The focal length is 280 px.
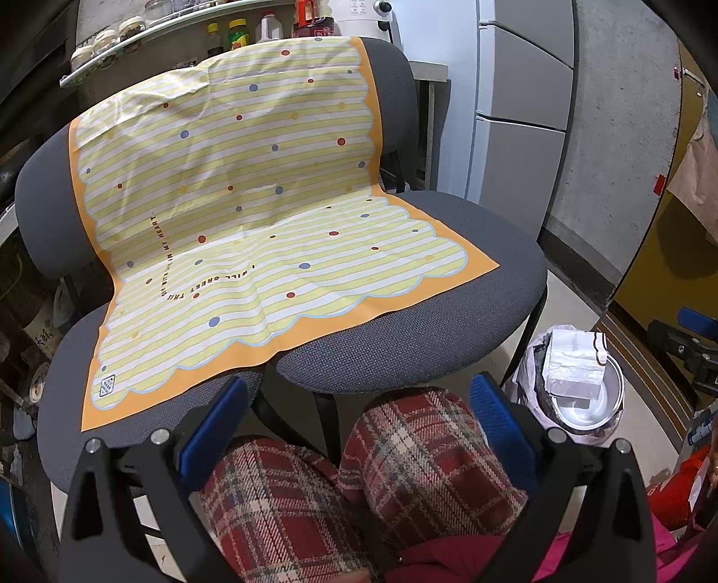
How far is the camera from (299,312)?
11.14 inches

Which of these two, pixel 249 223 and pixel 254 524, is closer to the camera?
pixel 254 524

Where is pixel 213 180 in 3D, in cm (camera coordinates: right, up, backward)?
(-23.9, 20.2, -38.1)

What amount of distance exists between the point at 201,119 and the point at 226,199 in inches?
6.00

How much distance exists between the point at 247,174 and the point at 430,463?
0.479 metres

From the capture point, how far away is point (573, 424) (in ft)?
1.072

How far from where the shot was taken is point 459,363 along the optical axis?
26.0 centimetres

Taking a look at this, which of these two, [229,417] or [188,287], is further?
[188,287]

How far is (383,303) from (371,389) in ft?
0.306

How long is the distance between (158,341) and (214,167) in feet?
0.942

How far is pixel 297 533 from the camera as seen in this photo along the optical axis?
6.75 inches

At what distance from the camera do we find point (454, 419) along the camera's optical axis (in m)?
0.249

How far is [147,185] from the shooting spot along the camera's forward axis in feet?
1.075

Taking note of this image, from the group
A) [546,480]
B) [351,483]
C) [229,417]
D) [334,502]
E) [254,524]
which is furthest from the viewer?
[351,483]

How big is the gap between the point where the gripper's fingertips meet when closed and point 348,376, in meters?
0.115

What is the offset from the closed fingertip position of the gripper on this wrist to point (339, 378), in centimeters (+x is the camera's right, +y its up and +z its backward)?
(-1.7, -3.4, -11.0)

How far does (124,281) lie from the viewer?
390 millimetres

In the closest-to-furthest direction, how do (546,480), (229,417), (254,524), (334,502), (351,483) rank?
(546,480)
(229,417)
(254,524)
(334,502)
(351,483)

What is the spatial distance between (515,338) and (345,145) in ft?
2.495

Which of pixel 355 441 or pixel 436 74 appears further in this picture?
pixel 436 74

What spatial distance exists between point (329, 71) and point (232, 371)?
0.499m

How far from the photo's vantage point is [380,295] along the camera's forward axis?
0.996 ft

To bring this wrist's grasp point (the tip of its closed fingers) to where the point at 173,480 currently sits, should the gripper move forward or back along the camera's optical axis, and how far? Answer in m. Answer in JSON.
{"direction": "back", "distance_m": 0.082}

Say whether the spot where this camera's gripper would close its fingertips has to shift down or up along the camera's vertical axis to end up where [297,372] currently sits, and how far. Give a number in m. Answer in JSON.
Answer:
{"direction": "down", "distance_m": 0.031}

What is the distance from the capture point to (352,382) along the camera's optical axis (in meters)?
0.241

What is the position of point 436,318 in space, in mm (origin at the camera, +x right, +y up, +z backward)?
(81, -17, -278)

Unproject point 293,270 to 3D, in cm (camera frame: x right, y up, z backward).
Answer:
(-8.2, 4.0, -34.0)
